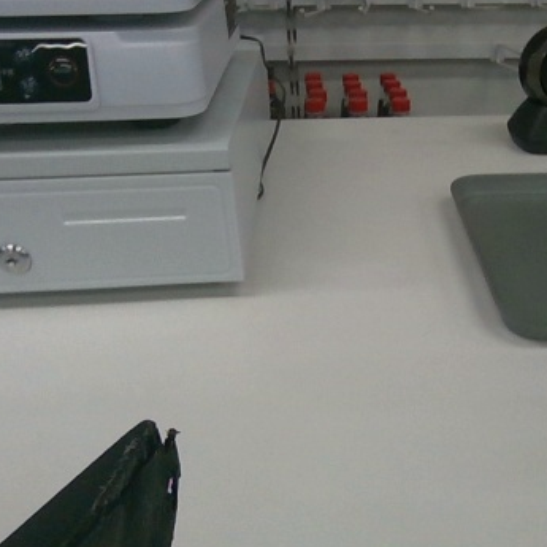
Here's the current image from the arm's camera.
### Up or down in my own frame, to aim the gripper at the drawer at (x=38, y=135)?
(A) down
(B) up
(A) down

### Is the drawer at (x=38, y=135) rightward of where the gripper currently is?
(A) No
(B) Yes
(A) No

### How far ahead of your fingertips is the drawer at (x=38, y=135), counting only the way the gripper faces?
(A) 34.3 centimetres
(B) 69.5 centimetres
(A) 34.3 centimetres

